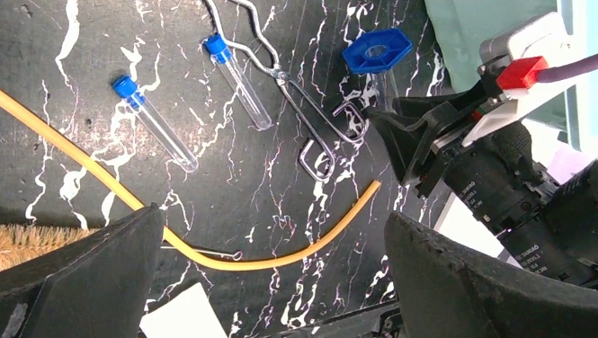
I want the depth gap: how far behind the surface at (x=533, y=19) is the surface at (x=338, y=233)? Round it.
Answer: 21 centimetres.
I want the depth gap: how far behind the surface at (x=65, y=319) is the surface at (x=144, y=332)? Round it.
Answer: 24 centimetres.
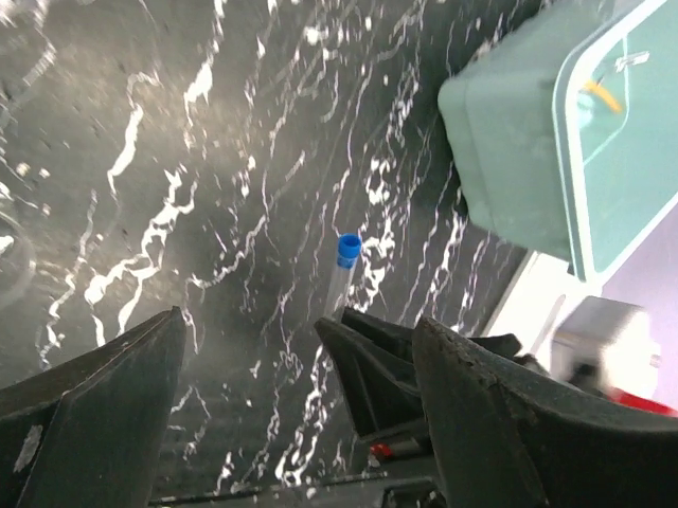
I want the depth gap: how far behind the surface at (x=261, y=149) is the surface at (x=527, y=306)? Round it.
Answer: 28 centimetres.
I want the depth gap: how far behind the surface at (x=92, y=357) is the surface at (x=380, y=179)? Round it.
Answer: 34 centimetres.
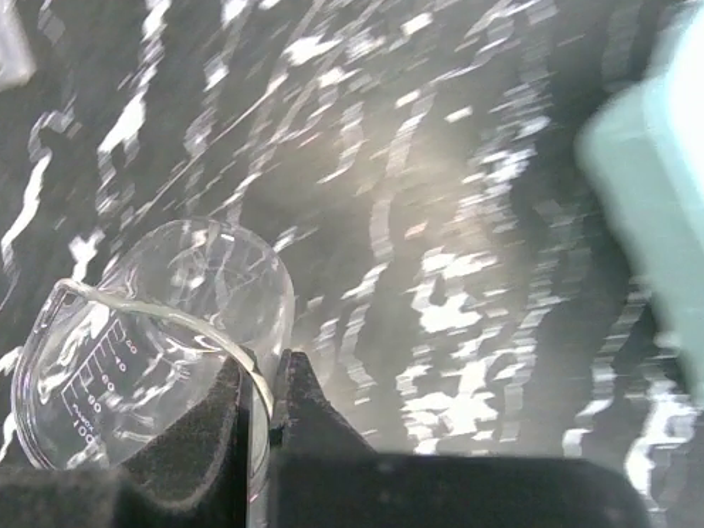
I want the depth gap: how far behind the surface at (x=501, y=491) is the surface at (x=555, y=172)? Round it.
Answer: 29 centimetres.
